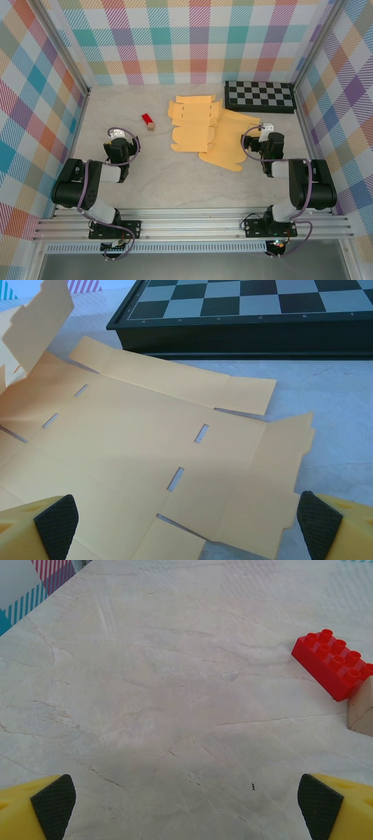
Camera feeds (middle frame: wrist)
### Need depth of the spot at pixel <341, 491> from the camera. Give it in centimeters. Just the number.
15.2

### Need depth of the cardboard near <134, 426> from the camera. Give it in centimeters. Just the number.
21.0

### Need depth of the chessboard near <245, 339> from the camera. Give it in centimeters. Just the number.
23.2

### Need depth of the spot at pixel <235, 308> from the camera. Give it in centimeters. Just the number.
23.6

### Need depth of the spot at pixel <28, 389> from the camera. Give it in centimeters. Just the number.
26.3

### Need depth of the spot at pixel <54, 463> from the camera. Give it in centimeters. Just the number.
19.6

